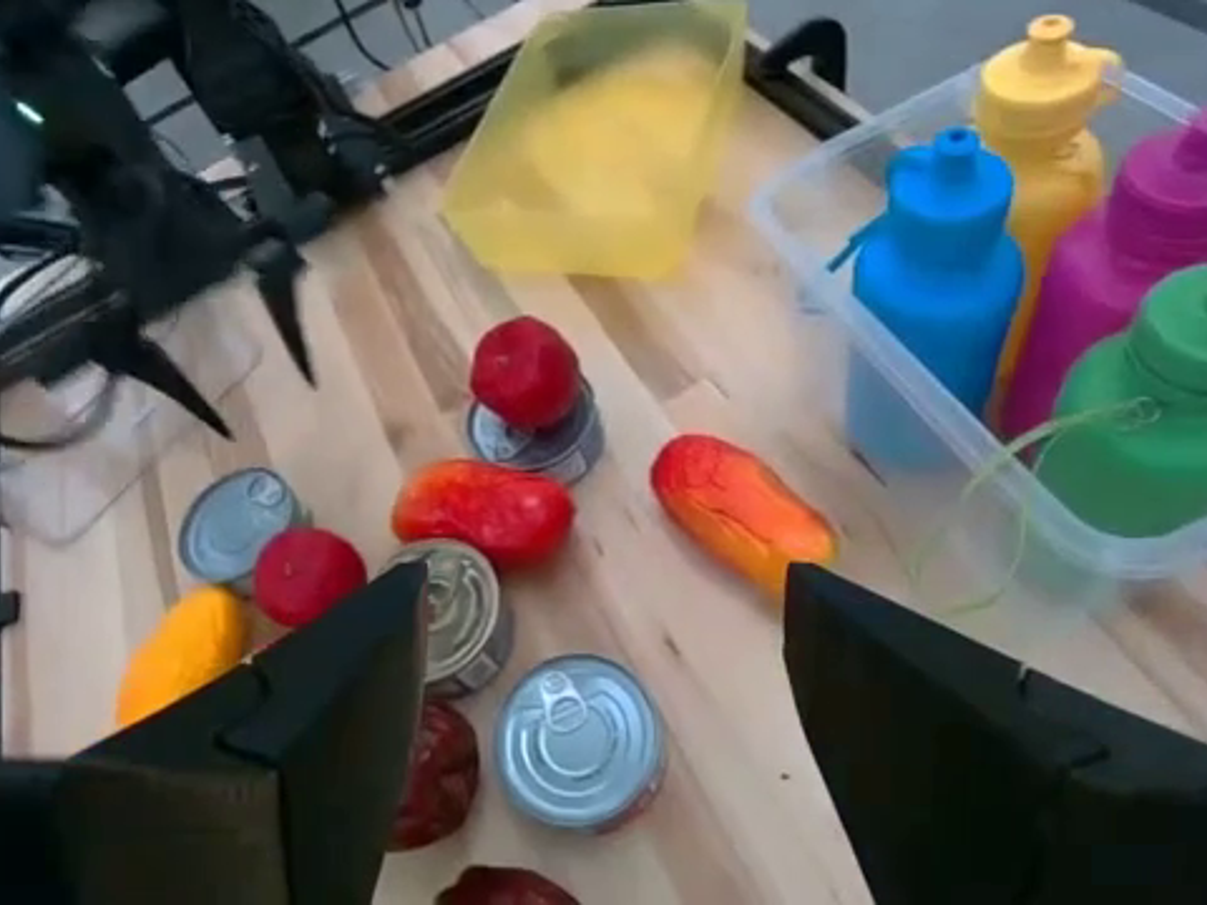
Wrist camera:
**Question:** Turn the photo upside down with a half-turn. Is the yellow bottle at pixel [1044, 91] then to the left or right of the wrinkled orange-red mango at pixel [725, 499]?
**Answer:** left

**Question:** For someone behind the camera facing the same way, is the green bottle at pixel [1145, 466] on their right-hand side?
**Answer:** yes

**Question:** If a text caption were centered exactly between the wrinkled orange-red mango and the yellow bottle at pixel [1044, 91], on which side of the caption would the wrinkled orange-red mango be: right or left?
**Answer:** left

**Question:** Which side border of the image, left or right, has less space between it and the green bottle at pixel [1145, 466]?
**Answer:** right

